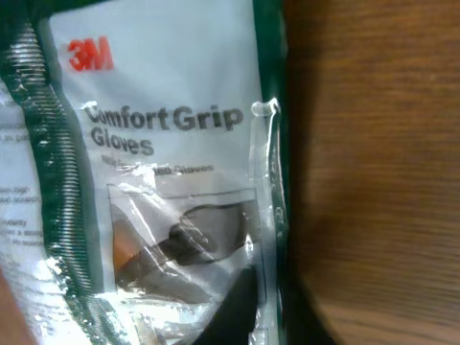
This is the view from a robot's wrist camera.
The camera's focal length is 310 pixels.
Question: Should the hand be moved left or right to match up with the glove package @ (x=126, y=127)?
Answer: left

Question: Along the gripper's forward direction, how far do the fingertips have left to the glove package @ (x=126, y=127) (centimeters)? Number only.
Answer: 0.8

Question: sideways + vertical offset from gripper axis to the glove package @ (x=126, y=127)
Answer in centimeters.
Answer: left by 3.7, up by 4.7

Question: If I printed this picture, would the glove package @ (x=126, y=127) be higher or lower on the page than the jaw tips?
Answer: higher

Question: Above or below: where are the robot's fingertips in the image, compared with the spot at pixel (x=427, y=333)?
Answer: above

